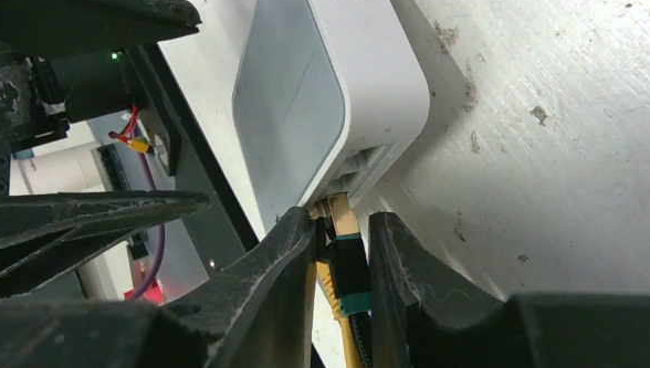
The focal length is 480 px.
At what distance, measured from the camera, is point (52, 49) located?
7.39 inches

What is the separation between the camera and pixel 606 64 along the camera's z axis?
3.54 inches

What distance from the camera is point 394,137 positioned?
119 millimetres

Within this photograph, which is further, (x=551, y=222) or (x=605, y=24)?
(x=551, y=222)

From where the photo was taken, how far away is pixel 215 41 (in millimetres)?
262

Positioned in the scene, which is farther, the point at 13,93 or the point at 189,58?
the point at 13,93

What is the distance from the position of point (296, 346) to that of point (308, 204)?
0.05 m

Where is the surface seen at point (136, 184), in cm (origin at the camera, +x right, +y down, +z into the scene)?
(-24.8, -0.1, 64.9)

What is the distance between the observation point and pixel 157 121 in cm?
40.4

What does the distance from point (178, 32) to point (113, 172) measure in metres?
0.62

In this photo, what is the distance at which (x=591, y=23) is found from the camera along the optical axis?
0.293 feet

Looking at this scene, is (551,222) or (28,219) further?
(28,219)

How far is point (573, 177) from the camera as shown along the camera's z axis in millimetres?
105

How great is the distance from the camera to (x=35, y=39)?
0.18 m

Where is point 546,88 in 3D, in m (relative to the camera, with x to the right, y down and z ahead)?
(0.049, -0.021, 0.103)

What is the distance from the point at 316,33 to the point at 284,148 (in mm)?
45

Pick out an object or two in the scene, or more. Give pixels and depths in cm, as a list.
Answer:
- plug (338,227): 14.2 cm

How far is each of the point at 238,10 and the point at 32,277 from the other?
139 millimetres
